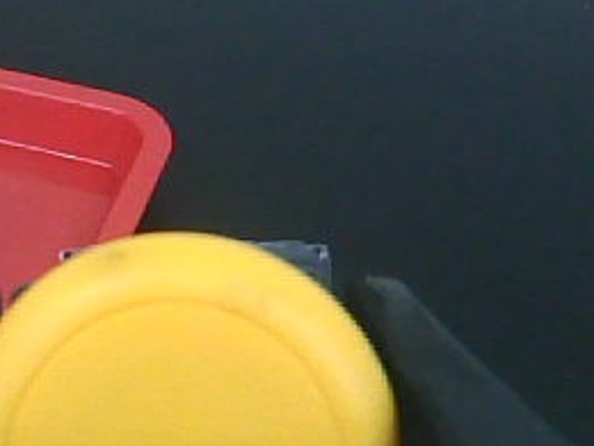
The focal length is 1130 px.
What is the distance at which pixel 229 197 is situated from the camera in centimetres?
56.2

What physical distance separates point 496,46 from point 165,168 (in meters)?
0.238

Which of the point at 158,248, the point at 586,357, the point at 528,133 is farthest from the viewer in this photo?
the point at 528,133

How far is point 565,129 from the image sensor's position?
643mm

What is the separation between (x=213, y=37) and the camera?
2.193ft

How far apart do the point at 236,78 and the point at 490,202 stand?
15.7cm

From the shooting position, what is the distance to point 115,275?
0.095 m

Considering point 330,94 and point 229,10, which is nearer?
point 330,94

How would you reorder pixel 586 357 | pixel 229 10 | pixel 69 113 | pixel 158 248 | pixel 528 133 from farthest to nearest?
pixel 229 10, pixel 528 133, pixel 69 113, pixel 586 357, pixel 158 248

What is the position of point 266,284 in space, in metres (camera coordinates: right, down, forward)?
(-0.003, 0.005, 0.096)

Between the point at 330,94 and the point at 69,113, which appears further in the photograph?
the point at 330,94

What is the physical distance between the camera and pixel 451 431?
0.088m

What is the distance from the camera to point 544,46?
702 mm

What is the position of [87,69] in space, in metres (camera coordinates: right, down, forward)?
(-0.118, -0.086, 0.629)

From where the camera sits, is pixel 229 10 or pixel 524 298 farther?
pixel 229 10

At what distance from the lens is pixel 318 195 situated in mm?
573

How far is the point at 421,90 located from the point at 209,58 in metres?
0.123

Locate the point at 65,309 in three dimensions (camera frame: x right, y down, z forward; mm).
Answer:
(-19, 7, 93)

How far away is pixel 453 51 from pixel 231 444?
0.618 meters

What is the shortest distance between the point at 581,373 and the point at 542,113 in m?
0.188

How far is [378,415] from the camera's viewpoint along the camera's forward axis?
0.095m

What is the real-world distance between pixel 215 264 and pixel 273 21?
1.989ft

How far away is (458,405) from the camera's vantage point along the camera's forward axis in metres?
0.091
